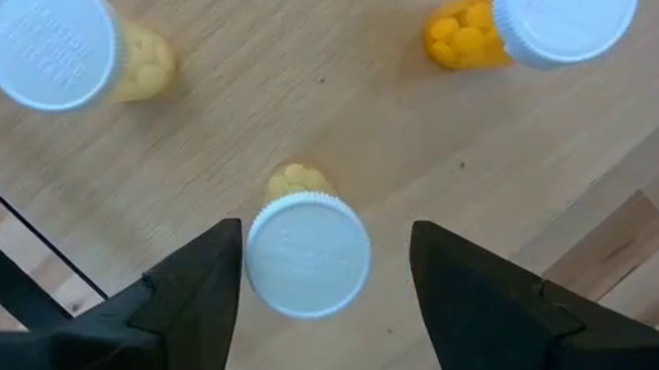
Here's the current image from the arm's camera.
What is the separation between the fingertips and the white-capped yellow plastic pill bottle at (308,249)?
18 mm
